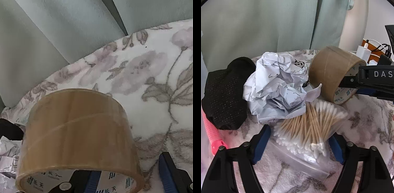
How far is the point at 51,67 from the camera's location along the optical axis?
304mm

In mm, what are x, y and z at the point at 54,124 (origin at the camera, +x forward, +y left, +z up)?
(86, 23, -15)

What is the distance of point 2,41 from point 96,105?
25.0cm

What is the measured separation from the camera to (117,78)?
0.205 m

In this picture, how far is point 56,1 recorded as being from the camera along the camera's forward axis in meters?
0.181

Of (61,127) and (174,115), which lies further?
(174,115)

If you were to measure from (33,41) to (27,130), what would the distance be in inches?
8.10

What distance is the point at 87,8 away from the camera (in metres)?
0.193

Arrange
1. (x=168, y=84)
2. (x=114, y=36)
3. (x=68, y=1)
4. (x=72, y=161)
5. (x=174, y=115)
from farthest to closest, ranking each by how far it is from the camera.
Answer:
(x=114, y=36)
(x=68, y=1)
(x=168, y=84)
(x=174, y=115)
(x=72, y=161)

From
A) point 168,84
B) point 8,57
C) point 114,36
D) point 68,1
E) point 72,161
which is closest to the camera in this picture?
point 72,161

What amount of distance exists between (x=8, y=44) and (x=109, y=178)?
268 mm

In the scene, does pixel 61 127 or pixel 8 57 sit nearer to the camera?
pixel 61 127

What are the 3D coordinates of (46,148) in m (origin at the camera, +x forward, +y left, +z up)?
(0.076, 0.026, -0.025)

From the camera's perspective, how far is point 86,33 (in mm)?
230

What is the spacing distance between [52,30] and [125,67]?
12.1 centimetres

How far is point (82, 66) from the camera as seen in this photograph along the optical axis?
269mm

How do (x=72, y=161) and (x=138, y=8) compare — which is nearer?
(x=72, y=161)

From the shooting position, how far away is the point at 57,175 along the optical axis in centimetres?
12.5

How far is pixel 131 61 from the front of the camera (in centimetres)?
20.8

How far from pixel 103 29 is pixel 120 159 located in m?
0.198

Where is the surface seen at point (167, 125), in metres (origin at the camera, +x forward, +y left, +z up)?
(0.126, -0.059, -0.025)

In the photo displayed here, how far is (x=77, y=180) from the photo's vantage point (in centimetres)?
8.3

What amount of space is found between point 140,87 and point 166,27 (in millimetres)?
111
